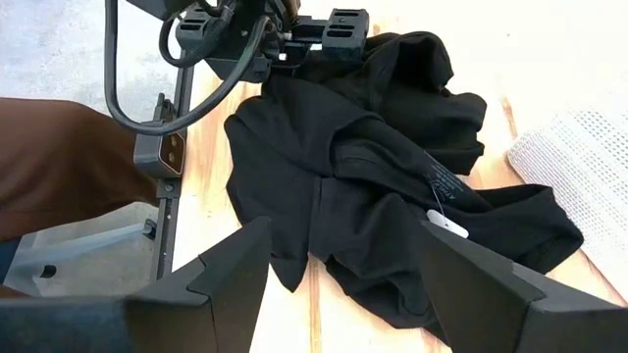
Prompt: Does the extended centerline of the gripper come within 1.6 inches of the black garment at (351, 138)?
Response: Yes.

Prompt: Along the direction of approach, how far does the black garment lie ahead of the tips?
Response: About 6.3 inches, forward only.

